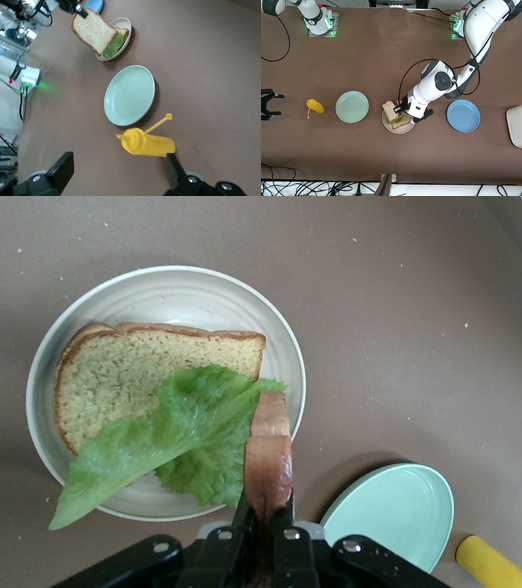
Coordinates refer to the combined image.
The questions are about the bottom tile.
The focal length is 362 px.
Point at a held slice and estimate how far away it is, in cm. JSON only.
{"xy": [269, 456], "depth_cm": 13.9}
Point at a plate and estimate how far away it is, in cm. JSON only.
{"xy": [175, 292], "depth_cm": 26.7}
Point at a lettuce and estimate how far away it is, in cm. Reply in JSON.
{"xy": [175, 433], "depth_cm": 25.5}
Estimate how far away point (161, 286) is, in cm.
25.9
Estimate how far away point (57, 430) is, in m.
0.250
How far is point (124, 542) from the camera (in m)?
0.311
